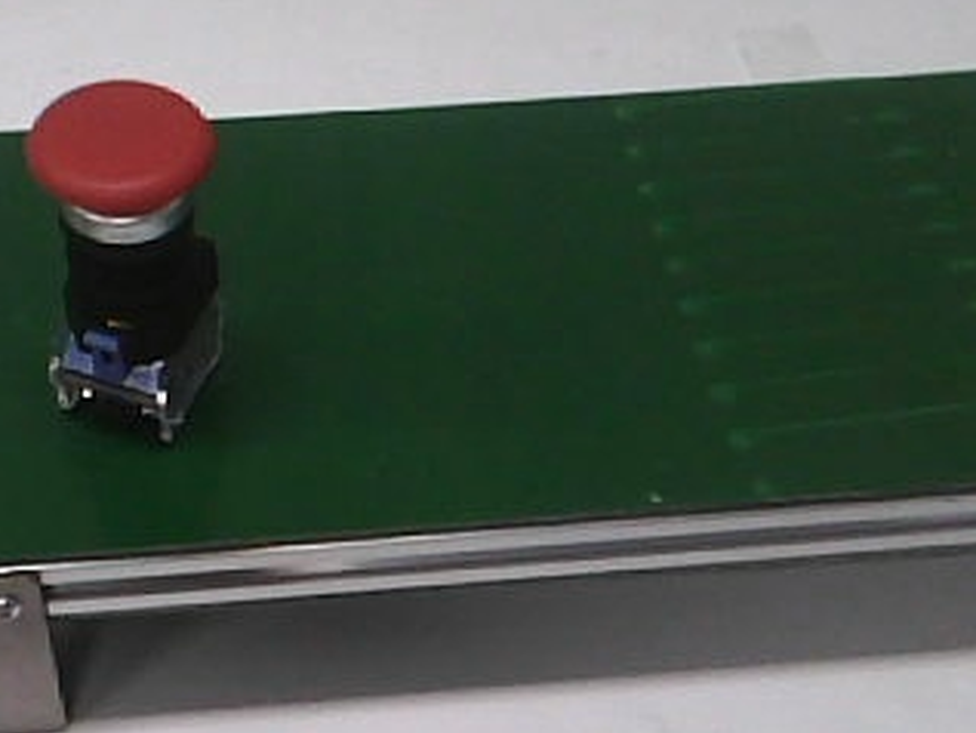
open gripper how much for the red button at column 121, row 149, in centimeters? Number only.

3.9

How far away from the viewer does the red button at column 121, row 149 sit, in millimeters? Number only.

314

